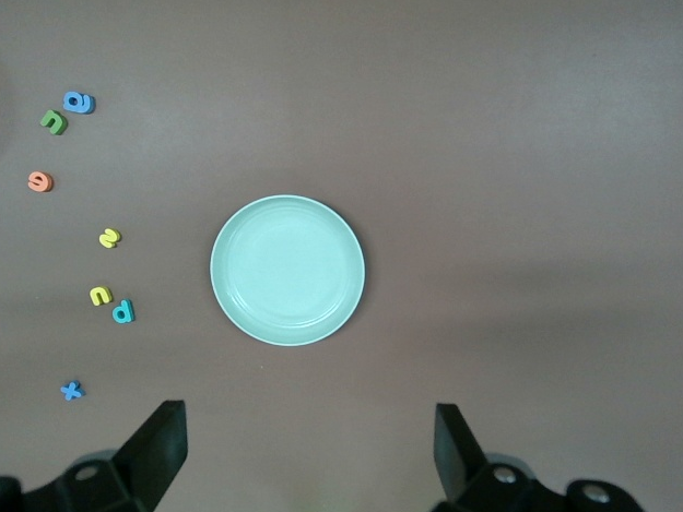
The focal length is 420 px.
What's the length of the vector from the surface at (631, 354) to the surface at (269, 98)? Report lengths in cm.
59.1
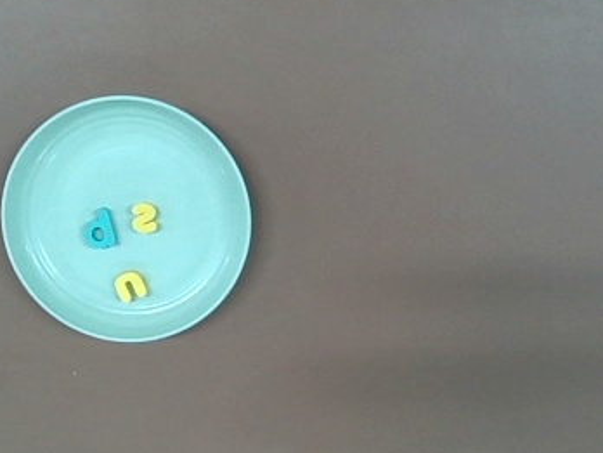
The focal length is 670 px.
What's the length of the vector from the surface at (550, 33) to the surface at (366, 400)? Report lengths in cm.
33.7
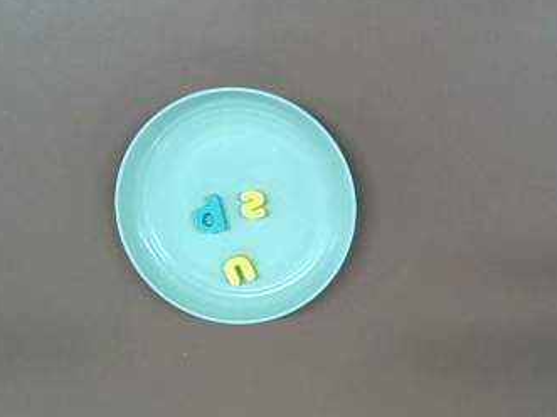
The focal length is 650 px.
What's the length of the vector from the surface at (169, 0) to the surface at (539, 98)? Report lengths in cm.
31.4
